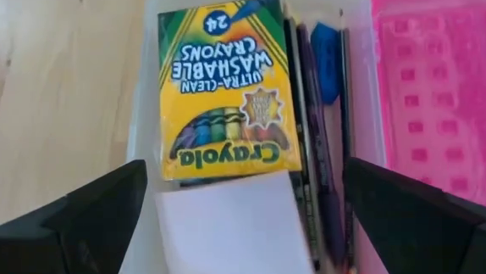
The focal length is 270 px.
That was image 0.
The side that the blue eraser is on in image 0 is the right.
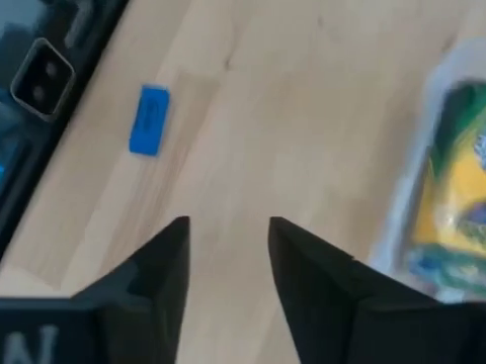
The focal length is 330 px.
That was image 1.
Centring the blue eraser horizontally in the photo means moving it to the right.
